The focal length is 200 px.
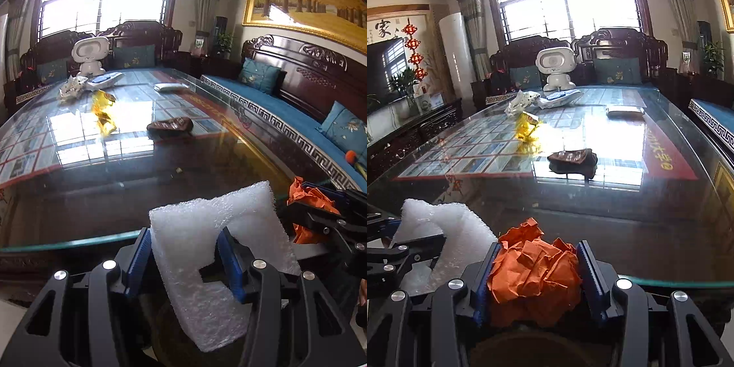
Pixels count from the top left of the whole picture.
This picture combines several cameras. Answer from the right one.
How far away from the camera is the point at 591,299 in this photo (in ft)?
0.25

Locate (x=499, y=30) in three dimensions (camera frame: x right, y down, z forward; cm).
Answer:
(-65.2, -212.0, 208.8)

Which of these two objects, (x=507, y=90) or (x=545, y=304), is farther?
(x=507, y=90)

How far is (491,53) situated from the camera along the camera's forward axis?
228.8 centimetres

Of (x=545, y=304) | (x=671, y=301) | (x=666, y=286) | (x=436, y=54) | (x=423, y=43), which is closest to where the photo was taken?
(x=671, y=301)

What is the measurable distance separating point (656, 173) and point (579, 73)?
1.91 metres

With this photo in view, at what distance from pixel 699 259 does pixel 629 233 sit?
0.312ft

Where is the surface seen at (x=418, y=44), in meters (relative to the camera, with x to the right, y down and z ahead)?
(-1.678, -1.883, 1.720)

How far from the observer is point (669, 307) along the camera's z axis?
0.06m

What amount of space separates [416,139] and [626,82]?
2.11 metres

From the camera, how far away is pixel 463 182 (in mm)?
362

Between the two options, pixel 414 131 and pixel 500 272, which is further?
pixel 414 131

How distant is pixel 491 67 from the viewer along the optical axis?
7.627 feet

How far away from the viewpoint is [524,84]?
7.175 ft

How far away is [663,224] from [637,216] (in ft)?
0.12

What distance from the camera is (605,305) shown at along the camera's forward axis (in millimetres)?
66

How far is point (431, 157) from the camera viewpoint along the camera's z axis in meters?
0.52
